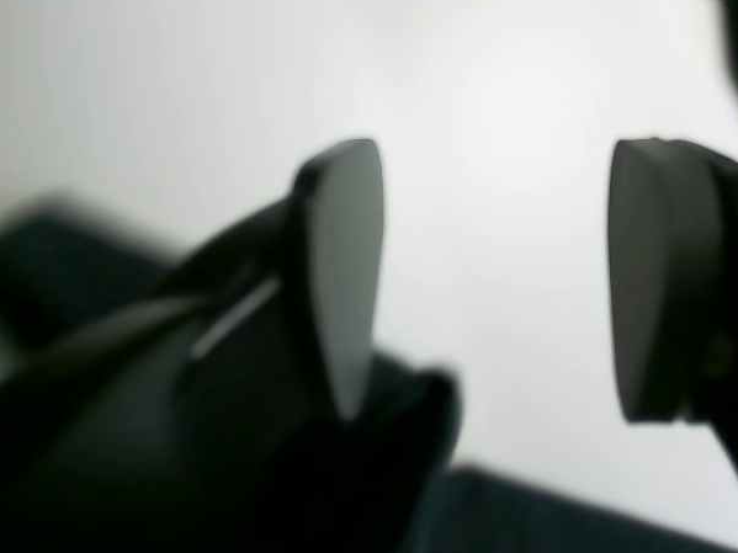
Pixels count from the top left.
From where this photo was taken, how far away is the point at (631, 490)? -> Roughly 19.7cm
From where this photo was taken, how far away is the point at (701, 19)? -> Roughly 22.2cm
From where this photo was taken, how far away is the point at (584, 261)? -> Roughly 20.1cm
From where this photo was taken, how far away is the point at (437, 503)? -> Roughly 17.2cm
From where this photo was taken, how far away is the point at (621, 91)? -> Roughly 21.0cm
From where this photo was taken, how far away is the point at (350, 14)? -> Roughly 18.7cm
Range to the point at (99, 155)? -> Roughly 16.9cm
